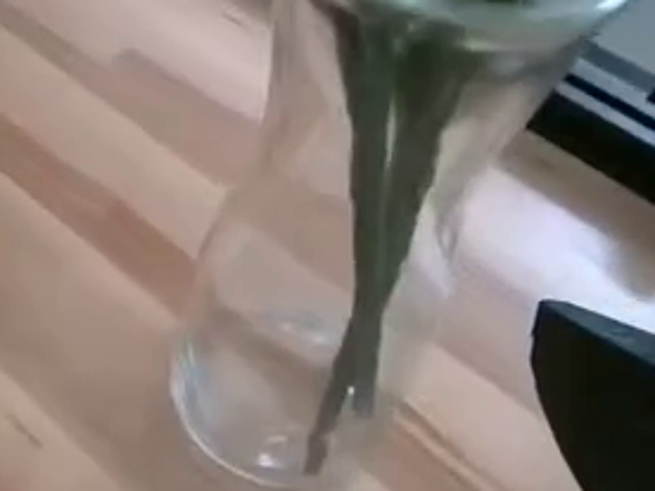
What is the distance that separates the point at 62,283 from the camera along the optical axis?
0.688ft

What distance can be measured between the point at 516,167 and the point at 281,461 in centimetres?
13.6

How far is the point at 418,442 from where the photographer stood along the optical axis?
20.9cm

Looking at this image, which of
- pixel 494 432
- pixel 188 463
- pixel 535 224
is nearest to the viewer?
pixel 188 463

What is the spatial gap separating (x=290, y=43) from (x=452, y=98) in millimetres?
25

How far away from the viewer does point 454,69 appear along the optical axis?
9.3 cm

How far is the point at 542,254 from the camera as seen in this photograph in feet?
0.833

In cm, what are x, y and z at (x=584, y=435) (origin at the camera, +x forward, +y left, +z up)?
(10.2, -3.1, -2.3)

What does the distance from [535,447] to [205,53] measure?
168mm

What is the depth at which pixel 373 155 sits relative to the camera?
4.43 inches

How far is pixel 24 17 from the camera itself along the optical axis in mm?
267

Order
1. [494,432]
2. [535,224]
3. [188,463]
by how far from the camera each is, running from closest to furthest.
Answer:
[188,463], [494,432], [535,224]

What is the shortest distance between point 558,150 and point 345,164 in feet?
0.594

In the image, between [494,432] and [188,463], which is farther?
[494,432]

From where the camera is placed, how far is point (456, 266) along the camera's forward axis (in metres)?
0.242

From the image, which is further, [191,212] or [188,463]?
[191,212]

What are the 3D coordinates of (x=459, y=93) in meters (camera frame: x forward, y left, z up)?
(0.098, -0.016, 0.019)

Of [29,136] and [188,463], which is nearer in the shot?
[188,463]

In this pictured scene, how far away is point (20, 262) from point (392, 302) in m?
0.117

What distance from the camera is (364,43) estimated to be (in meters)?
0.093

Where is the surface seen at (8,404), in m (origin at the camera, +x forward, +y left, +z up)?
(0.187, 0.081, -0.041)

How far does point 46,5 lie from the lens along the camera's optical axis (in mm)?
273

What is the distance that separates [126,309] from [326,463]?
6.7 centimetres
